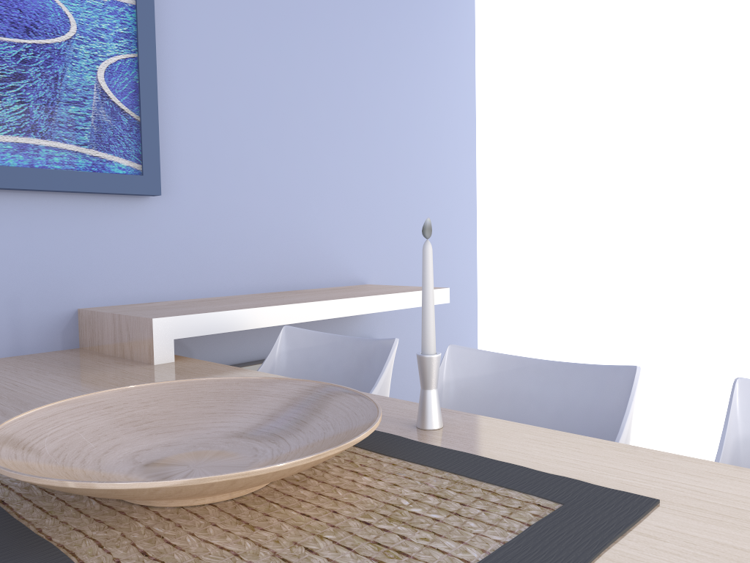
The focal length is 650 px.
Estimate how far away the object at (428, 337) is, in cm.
107.6
